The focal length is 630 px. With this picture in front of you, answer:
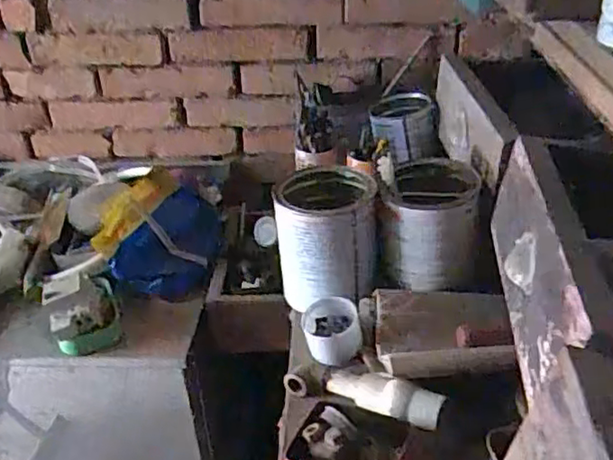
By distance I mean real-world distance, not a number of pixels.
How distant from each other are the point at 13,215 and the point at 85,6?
0.379 meters

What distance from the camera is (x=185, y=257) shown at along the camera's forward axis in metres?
1.026

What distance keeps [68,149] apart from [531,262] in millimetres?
910

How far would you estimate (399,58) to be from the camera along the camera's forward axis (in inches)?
42.33

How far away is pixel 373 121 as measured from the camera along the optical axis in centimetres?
95.4

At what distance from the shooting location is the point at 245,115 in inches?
43.67

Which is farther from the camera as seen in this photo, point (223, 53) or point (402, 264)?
point (223, 53)

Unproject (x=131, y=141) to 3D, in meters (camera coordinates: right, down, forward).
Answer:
(-0.321, -0.162, 1.166)

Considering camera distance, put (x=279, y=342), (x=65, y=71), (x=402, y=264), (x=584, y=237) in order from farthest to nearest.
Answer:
(x=65, y=71), (x=279, y=342), (x=402, y=264), (x=584, y=237)

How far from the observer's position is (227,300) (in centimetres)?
96.0

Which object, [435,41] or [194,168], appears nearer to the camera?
[435,41]

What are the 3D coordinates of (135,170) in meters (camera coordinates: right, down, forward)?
(-0.302, -0.104, 1.127)

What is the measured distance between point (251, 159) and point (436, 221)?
50.4 centimetres

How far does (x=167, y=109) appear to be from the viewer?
1.135 metres

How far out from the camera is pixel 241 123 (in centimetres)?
112.1

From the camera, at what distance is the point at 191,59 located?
1090 mm

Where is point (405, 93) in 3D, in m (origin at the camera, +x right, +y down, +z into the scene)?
(0.160, -0.221, 1.018)

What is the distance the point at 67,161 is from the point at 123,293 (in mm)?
339

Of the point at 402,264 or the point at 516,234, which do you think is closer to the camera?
the point at 516,234

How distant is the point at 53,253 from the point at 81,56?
35.3cm

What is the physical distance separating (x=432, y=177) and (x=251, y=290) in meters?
0.334

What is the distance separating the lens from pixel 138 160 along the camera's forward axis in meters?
1.178

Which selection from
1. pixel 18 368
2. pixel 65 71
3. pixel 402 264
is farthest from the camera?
pixel 65 71
